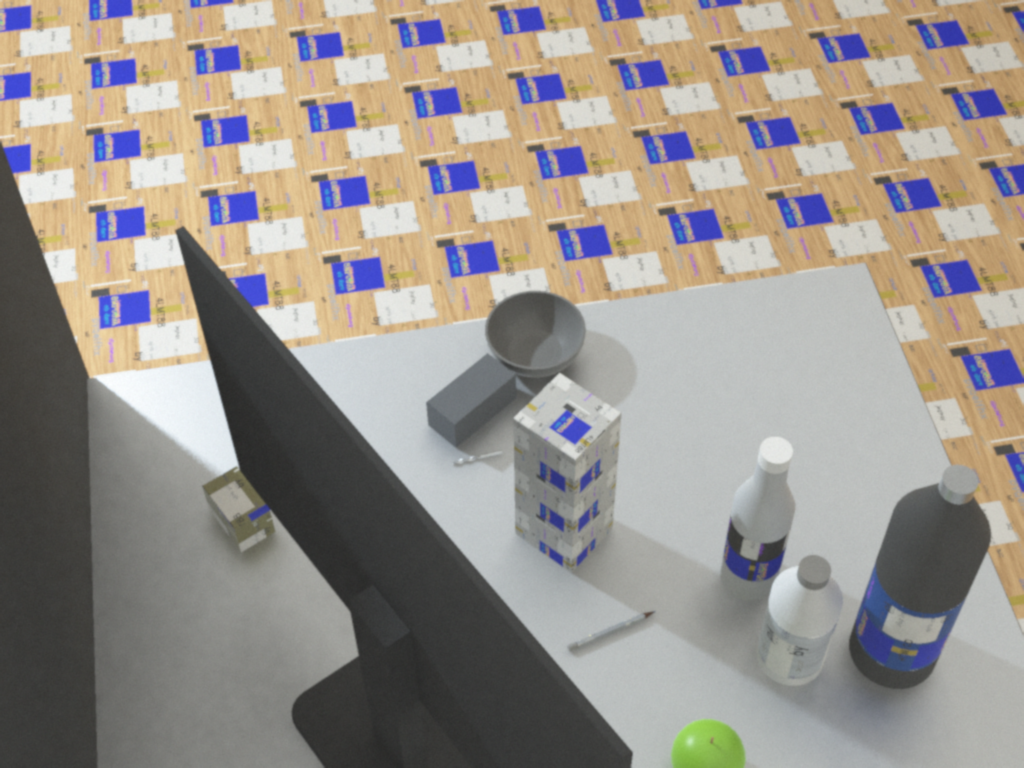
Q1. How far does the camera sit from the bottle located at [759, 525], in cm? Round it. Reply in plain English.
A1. I'd estimate 150 cm.

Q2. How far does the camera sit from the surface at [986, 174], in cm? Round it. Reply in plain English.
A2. I'd estimate 301 cm.

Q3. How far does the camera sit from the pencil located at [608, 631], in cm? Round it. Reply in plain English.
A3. I'd estimate 159 cm.

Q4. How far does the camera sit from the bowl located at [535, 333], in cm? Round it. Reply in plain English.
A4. I'd estimate 182 cm.

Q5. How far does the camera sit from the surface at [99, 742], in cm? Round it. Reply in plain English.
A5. I'd estimate 153 cm.

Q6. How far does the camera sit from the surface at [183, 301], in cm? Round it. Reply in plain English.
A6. I'd estimate 284 cm.

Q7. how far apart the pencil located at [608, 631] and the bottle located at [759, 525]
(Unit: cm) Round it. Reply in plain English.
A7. It comes to 20 cm.

